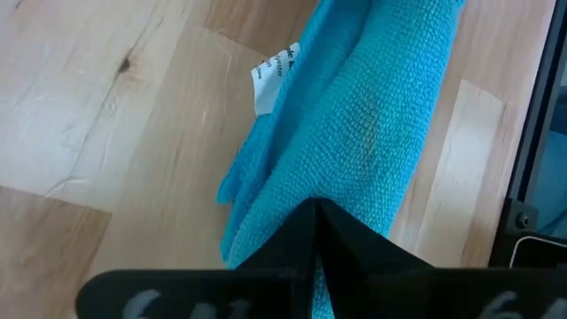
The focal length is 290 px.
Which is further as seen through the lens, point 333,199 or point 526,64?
point 526,64

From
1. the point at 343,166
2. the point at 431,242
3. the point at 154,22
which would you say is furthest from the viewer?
the point at 431,242

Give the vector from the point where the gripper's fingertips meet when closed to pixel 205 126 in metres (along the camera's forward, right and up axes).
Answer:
(0.030, -0.050, 0.037)

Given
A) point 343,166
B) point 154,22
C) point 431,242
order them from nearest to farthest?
point 343,166, point 154,22, point 431,242

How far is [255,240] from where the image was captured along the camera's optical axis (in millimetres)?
108

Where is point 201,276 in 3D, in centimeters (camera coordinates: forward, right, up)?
(3.5, -1.0, -1.4)

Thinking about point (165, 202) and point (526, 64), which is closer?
point (165, 202)

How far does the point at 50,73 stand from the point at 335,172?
0.12 metres

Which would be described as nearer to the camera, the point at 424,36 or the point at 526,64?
the point at 424,36

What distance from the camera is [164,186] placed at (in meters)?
0.14

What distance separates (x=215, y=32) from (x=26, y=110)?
0.09m

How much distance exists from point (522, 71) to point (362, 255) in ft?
0.70

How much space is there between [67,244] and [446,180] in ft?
0.68

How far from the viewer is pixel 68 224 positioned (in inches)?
4.88

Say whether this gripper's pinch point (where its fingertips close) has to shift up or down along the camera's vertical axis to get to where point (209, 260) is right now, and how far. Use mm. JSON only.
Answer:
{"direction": "down", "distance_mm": 30}

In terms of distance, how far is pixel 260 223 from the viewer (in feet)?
0.36

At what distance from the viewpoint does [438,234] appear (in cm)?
18.2

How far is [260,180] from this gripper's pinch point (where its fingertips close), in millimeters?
30

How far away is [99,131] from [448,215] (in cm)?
20.3

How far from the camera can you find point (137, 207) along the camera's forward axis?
13.2 centimetres

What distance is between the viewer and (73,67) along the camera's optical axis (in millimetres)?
121

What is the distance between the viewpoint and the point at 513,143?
19.8cm

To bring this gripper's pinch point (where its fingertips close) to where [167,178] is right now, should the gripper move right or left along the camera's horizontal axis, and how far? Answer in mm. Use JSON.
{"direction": "left", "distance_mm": 66}

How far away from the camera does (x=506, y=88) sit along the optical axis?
192 millimetres

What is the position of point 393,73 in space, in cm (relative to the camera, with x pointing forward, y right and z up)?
(11.2, 4.2, 3.5)

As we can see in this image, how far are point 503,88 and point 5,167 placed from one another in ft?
0.91

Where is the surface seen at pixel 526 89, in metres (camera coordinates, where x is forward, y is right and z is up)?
(0.197, 0.167, 0.051)
